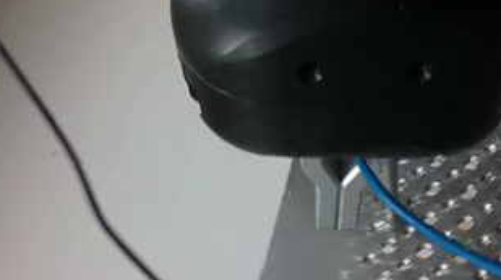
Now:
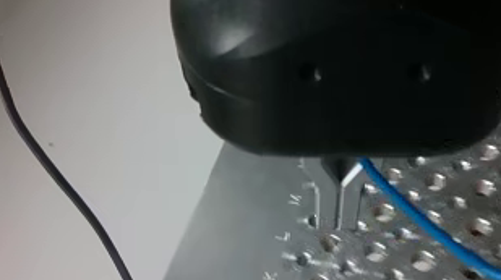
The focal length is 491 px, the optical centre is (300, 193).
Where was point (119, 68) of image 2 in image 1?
[165, 140]
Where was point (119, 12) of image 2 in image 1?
[154, 80]
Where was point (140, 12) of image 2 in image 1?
[174, 80]
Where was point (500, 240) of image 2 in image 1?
out of view
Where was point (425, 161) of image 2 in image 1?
[452, 234]
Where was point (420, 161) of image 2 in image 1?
[448, 234]
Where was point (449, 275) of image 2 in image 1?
out of view
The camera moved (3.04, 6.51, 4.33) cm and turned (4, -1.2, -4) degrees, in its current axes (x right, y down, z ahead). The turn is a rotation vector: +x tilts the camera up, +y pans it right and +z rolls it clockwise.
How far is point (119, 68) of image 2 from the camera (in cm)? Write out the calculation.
Match in image 1: (165, 140)
Lens distortion: small
With the camera's turn undone = (165, 140) rotated by (-4, 1.2, 4) degrees = (180, 166)
Disparity in y = 166 - 68 = 98 px
Pixels from centre = 166 - 193 = -27 px
Depth = (focal length * move down - pixels from centre * move ahead) / disparity = (491 * 6.51 - (-27) * 4.33) / 98 = (3196.41 - (-116.91)) / 98 = 3313.32 / 98 = 33.8 cm
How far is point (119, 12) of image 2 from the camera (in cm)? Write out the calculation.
Match in image 1: (154, 80)
Lens distortion: small
With the camera's turn undone = (154, 80) rotated by (-4, 1.2, 4) degrees = (174, 107)
Disparity in y = 107 - 12 = 95 px
Pixels from centre = 107 - 193 = -86 px
Depth = (focal length * move down - pixels from centre * move ahead) / disparity = (491 * 6.51 - (-86) * 4.33) / 95 = (3196.41 - (-372.38)) / 95 = 3568.79 / 95 = 37.6 cm
